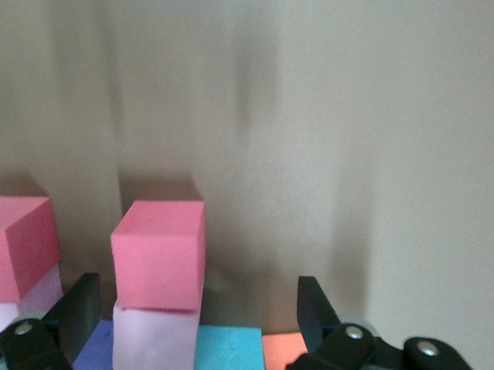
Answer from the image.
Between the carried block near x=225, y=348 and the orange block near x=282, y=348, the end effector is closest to the carried block.
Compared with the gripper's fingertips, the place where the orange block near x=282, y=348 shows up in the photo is lower.
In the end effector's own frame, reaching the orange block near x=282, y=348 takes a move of 7 centimetres to the right, 12 centimetres down and 13 centimetres forward.
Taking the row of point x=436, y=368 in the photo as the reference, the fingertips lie above it.
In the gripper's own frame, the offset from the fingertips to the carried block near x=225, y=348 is 1 centimetre to the right, 10 centimetres down and 11 centimetres forward.
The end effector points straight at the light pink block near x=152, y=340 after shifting 4 centimetres to the left and 7 centimetres down.
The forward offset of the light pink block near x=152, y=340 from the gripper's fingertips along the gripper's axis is 7 centimetres.
